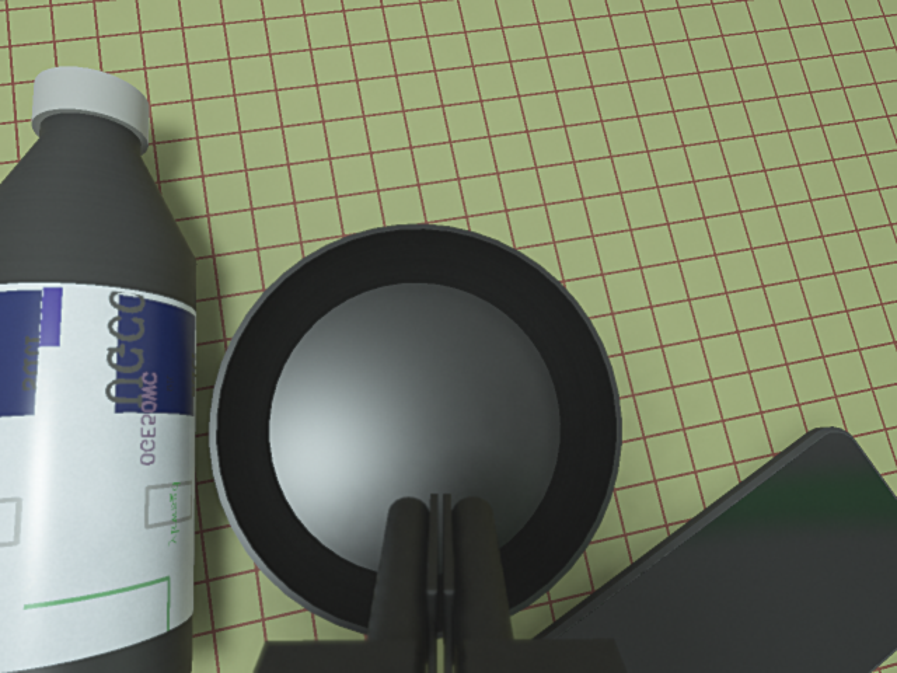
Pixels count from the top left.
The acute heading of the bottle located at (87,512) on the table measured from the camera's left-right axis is 86 degrees.
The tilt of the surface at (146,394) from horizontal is 55 degrees.
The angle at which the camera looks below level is 78 degrees.
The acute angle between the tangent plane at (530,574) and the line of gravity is 13 degrees.
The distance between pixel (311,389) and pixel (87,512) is 7.5 centimetres.
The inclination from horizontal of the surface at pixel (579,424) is 68 degrees.
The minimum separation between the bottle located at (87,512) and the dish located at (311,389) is 0.6 centimetres.
